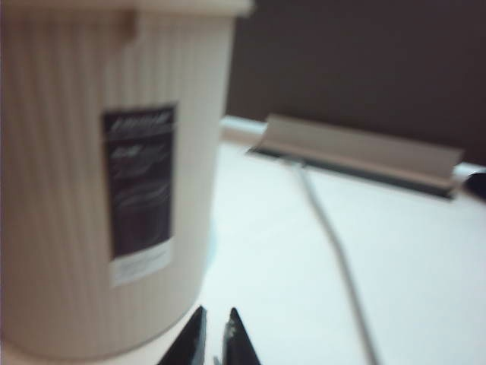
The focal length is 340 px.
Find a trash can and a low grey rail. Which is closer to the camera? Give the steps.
Trash can: at (61, 191), depth ≈ 19.4 cm
Low grey rail: at (364, 152), depth ≈ 67.7 cm
Compare the depths: 19.4 < 67.7
Answer: trash can
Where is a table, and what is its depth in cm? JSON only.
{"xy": [304, 266], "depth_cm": 38.3}
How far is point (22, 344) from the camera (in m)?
0.259
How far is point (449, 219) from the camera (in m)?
0.493
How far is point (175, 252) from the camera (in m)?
0.264
